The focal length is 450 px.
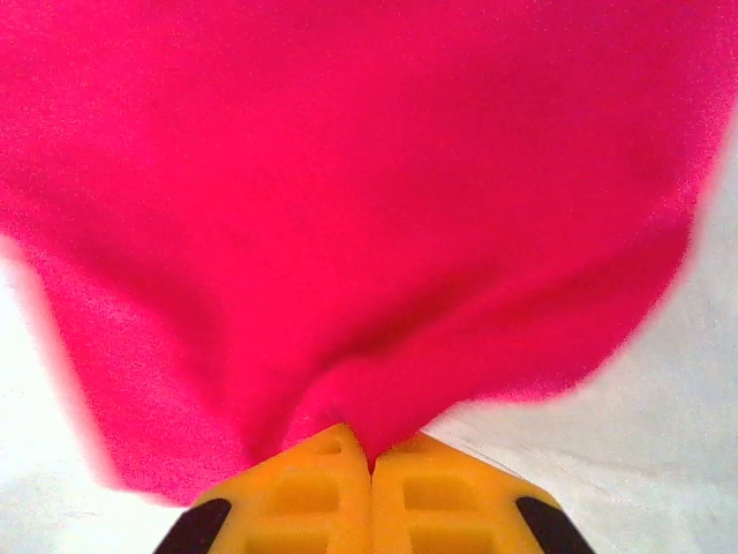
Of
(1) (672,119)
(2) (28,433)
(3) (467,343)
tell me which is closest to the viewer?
(1) (672,119)

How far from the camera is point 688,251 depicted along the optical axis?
102 millimetres

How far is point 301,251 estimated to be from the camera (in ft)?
0.40

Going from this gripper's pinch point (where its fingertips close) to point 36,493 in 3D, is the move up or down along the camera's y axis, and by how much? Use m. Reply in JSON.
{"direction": "down", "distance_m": 0.064}

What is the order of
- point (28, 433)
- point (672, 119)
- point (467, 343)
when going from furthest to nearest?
point (28, 433), point (467, 343), point (672, 119)

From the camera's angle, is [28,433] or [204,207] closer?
[204,207]

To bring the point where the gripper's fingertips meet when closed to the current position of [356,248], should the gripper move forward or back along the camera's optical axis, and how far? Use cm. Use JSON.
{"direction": "forward", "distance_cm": 2.4}

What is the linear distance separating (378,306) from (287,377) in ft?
0.12

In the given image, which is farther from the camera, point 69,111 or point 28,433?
point 28,433

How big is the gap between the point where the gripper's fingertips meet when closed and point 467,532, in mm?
37

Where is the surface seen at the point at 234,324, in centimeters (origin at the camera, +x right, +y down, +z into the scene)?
(-3.8, 1.4, 13.3)

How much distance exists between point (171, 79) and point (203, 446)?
110 mm

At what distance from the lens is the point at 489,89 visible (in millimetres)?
99

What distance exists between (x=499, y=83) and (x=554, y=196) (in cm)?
2.8

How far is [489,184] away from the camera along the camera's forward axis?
0.11m

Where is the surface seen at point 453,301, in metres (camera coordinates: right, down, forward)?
(0.023, 0.006, 0.116)

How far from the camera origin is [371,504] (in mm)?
62

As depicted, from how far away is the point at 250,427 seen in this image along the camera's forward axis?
14.0 cm

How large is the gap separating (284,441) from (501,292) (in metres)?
0.08

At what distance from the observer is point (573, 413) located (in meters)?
0.12

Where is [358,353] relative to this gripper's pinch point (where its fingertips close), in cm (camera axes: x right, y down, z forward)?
(-0.3, -1.4, 3.2)

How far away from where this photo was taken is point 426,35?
9.7 centimetres

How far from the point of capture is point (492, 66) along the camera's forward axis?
9.6 centimetres

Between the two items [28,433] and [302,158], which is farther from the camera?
[28,433]

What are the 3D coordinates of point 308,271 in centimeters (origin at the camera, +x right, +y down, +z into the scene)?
(-1.5, -0.2, 12.2)

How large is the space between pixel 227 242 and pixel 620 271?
100 millimetres

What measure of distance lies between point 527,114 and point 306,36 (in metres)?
0.05
